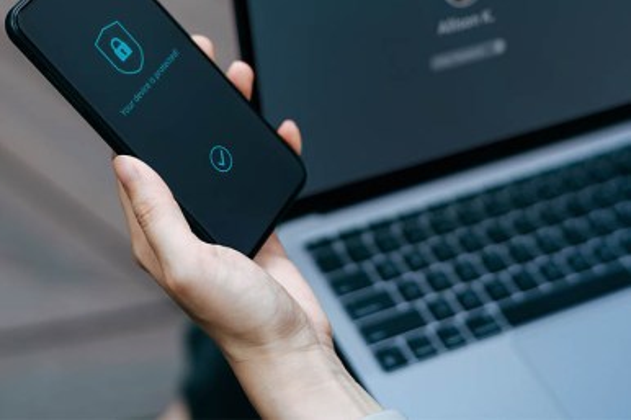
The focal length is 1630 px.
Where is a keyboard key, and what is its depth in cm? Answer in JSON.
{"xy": [391, 326], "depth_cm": 82.0}
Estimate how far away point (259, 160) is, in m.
0.818
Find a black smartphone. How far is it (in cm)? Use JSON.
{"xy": [156, 97], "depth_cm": 78.1}
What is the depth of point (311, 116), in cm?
87.0
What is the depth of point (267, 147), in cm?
82.3
